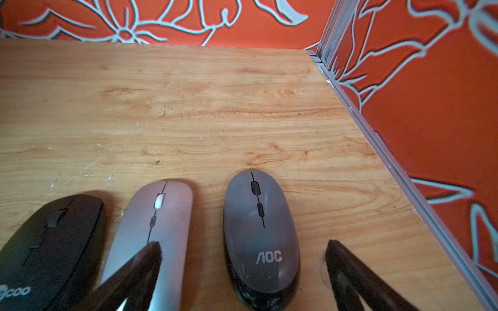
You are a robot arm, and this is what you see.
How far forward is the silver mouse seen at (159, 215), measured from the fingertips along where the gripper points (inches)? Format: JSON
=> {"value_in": 1.8}
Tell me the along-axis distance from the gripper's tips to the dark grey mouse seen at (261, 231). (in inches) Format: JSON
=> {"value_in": 1.4}
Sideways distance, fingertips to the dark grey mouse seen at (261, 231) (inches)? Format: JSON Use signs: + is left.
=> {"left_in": -0.5}
